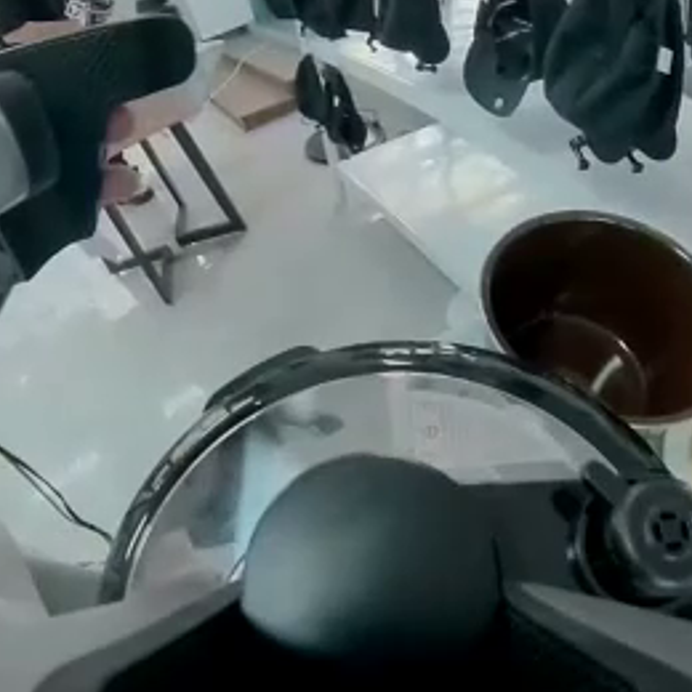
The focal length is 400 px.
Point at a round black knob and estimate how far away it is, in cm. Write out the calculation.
Position in the image: (363, 554)
Opposite edges: (354, 663), (397, 460)
Size in the image = √((397 - 354)² + (663 - 460)²) = 208 px
Real size ≈ 5.2 cm
Depth = focal length · real size / size in the image = 400 · 5.2 / 208 = 10.0 cm
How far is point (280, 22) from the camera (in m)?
2.504
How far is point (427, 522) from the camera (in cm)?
9.8
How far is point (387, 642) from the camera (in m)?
0.087
